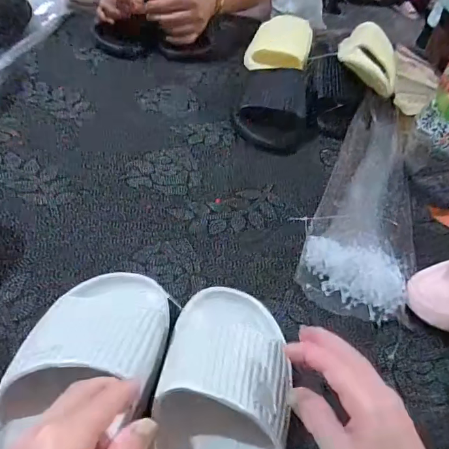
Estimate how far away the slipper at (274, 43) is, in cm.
75.7
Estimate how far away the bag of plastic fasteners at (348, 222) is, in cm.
56.7
